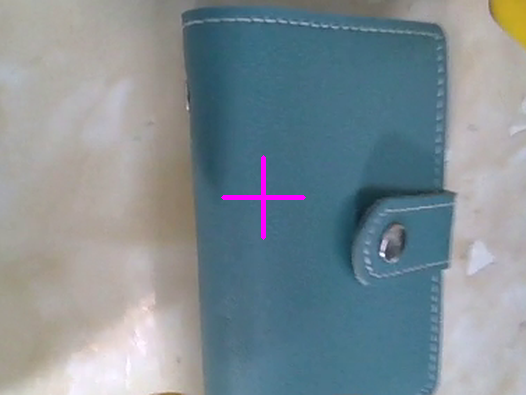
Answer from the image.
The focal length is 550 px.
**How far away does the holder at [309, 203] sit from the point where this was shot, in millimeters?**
Roughly 121 mm

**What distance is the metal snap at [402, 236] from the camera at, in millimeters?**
Roughly 135 mm

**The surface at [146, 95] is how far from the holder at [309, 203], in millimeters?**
Roughly 42 mm

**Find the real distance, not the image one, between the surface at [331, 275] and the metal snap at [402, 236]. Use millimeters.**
Roughly 22 mm

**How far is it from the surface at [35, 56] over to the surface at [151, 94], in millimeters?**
Roughly 24 mm

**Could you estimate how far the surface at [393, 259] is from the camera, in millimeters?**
Roughly 134 mm

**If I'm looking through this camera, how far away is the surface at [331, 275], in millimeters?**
Roughly 127 mm

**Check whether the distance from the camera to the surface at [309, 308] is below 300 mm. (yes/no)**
Yes

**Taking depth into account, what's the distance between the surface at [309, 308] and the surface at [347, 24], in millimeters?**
Roughly 64 mm

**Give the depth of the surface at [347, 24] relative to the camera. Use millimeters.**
Roughly 121 mm

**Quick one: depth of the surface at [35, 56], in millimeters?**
Roughly 104 mm

